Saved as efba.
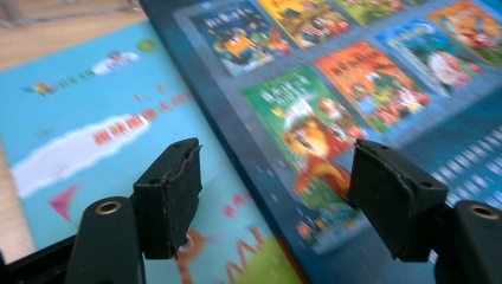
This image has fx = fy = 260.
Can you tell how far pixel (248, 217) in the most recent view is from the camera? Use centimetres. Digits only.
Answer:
10.7
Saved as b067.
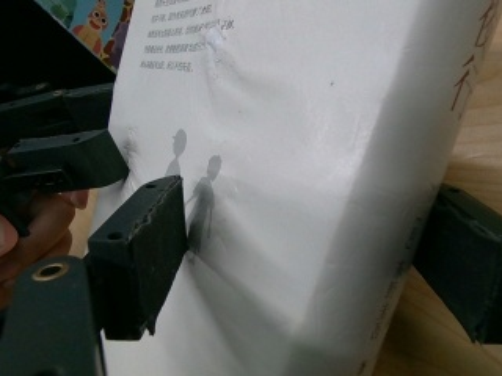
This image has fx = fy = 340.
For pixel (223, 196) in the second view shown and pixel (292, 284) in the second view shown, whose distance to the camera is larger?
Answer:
pixel (223, 196) in the second view shown
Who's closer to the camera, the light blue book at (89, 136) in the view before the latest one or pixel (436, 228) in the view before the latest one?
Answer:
pixel (436, 228) in the view before the latest one
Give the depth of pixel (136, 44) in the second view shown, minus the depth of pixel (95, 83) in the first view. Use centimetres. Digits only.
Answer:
2.6
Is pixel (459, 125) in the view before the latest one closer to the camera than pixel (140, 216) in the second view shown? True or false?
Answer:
False.
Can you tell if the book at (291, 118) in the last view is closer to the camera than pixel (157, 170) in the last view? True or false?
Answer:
True.
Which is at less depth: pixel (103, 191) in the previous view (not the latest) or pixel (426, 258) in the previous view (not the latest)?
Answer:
pixel (426, 258) in the previous view (not the latest)
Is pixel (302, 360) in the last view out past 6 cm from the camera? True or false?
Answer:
True.
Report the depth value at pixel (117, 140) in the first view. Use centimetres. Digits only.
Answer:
12.0
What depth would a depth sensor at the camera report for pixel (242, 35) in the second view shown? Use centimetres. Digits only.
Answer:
11.0
